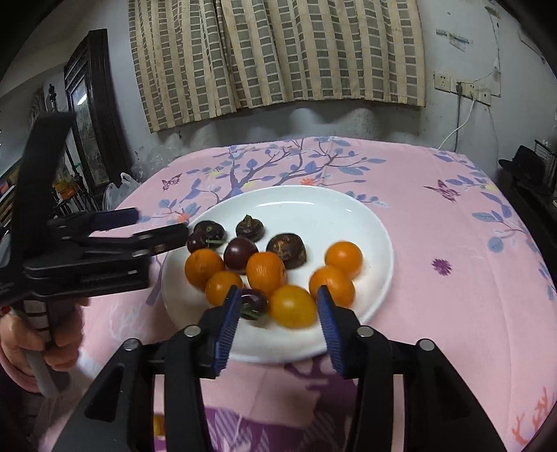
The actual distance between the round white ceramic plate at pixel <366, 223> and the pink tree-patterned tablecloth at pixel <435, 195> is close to 18.5 centimetres.
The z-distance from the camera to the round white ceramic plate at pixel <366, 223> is 24.1 centimetres.
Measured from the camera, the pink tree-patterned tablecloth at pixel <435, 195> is 29.6 centimetres away.
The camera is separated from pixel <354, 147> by 46.2 centimetres.
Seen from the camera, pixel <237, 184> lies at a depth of 40.1 centimetres.
